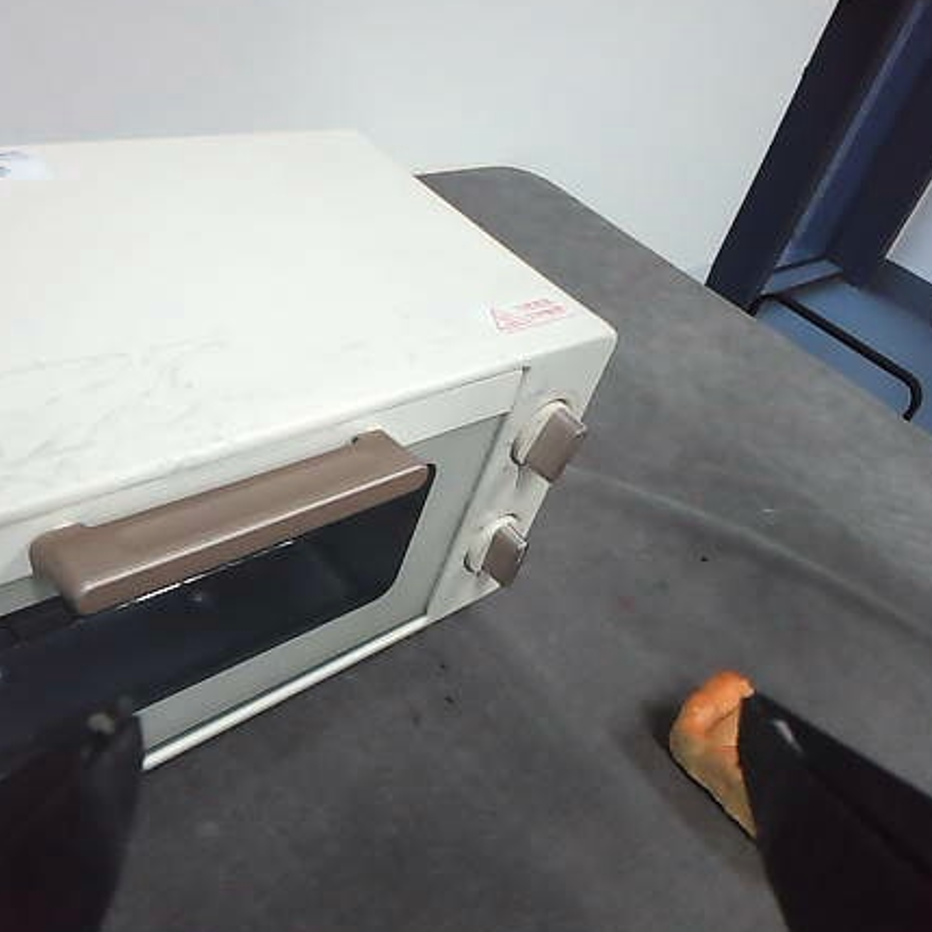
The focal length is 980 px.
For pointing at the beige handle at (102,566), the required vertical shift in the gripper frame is down.
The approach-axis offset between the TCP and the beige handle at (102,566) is 14.9 cm.
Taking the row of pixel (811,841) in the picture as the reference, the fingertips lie above it.
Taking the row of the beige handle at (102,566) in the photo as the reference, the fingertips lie below it.
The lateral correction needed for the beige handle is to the left.
